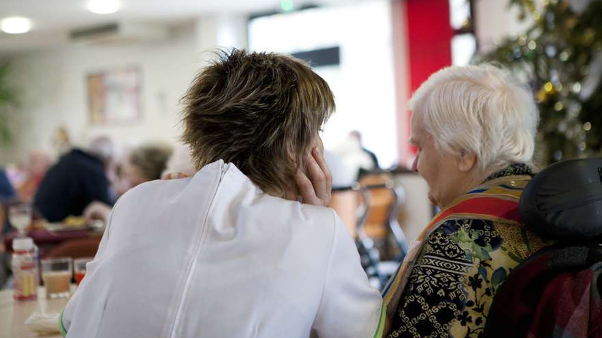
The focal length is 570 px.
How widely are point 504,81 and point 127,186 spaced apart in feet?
13.4

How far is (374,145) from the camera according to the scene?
7.78m

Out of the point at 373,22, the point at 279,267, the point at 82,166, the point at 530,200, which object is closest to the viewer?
the point at 279,267

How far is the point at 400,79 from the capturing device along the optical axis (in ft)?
24.6

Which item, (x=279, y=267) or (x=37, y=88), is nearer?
(x=279, y=267)

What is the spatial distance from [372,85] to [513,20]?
7.00ft

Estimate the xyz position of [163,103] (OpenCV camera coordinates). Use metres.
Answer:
(-2.19, -1.04, 9.08)

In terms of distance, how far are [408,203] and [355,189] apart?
2.80 metres

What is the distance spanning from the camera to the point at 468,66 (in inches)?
57.2

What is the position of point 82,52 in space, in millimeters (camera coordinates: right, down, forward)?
(-3810, -2039, 9938)

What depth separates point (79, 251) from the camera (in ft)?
7.07

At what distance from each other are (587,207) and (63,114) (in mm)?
10366

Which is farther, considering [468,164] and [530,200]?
[468,164]

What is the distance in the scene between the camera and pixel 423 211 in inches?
243

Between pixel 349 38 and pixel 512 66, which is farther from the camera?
pixel 349 38

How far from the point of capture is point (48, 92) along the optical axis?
10.3m

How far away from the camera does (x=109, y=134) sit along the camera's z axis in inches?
380

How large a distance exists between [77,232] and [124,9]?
516 cm

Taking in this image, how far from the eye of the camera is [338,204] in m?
3.62

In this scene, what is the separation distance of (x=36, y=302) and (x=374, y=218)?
13.3 ft

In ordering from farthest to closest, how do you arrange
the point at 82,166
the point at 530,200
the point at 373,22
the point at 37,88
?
the point at 37,88
the point at 373,22
the point at 82,166
the point at 530,200

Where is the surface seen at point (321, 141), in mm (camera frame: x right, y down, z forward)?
(40, -55, 1130)

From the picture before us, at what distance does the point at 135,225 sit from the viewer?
944 mm
